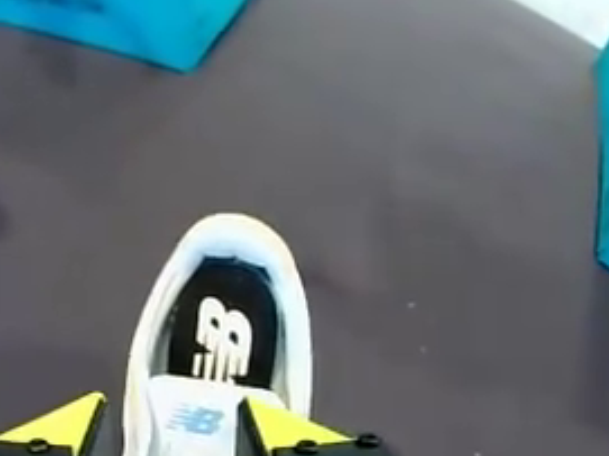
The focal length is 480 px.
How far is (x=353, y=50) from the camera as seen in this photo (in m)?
0.44

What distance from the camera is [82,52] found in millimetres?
400

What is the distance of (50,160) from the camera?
343 millimetres

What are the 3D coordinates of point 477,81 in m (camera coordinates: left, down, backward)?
(-0.183, -0.143, -0.447)

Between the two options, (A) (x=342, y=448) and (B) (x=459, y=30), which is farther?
(B) (x=459, y=30)

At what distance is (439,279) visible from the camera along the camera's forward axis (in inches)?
13.65

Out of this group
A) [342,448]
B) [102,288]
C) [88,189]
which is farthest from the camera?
[88,189]

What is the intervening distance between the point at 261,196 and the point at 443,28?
0.30 m

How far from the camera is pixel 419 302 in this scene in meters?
0.34

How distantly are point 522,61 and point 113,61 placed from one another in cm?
43.8

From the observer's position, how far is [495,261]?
0.36 m

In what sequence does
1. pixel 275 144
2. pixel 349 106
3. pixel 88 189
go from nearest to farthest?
1. pixel 88 189
2. pixel 275 144
3. pixel 349 106

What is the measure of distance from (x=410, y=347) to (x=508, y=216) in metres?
0.15

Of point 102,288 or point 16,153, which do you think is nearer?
point 102,288

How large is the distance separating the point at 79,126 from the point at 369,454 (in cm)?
36.6

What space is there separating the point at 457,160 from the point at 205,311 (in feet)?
0.87

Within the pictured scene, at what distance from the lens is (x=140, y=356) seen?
21.2 cm

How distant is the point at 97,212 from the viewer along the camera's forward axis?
330 mm

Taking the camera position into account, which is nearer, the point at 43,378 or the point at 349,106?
the point at 43,378

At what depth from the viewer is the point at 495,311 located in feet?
1.12

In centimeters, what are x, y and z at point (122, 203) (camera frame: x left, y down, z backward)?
(13.6, -1.9, -33.6)

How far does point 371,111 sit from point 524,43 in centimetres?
25.5

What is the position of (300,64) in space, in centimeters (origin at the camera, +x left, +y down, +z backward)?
(-0.1, -15.0, -42.1)
